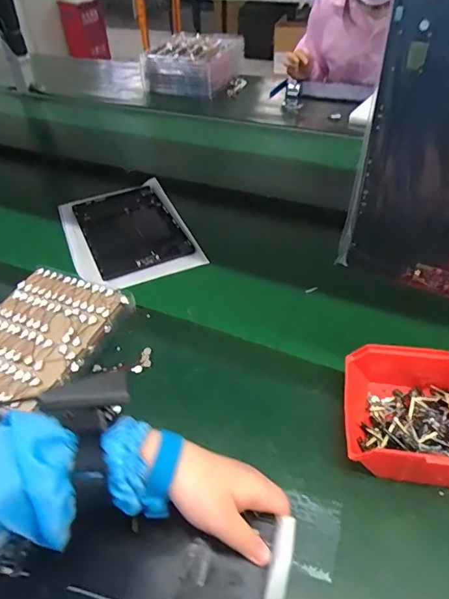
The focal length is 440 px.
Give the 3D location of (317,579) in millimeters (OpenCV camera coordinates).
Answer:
(80, 243, 374)

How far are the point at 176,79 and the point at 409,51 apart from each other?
103.4 cm

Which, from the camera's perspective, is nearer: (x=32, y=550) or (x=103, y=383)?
(x=103, y=383)

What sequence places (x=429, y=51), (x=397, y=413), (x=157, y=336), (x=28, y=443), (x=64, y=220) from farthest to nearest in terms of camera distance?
(x=64, y=220)
(x=157, y=336)
(x=397, y=413)
(x=28, y=443)
(x=429, y=51)

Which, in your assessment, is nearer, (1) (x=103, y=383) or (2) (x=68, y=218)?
(1) (x=103, y=383)

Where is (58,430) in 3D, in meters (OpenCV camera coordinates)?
(-0.123, 0.097, 0.317)

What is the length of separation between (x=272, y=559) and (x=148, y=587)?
0.102m

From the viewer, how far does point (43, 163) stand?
40.90 inches

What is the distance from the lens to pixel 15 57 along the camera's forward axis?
1.203 meters

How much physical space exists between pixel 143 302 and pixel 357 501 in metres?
0.373

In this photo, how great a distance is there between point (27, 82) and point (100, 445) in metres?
1.312

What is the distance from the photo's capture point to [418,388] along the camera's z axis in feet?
1.587

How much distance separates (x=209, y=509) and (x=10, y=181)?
0.977 meters

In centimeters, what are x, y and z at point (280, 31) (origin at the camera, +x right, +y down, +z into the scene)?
(28.7, -138.1, 233.3)

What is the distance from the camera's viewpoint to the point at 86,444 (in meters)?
0.325

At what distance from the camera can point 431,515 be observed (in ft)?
1.348

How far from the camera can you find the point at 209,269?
0.668 m

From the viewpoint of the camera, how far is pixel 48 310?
22.77 inches

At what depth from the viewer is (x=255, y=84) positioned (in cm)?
135.5

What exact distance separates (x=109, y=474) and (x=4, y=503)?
0.072 m

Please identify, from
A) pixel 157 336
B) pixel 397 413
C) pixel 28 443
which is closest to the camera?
pixel 28 443

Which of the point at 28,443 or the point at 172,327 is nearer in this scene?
the point at 28,443

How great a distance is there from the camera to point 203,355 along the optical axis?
1.758ft
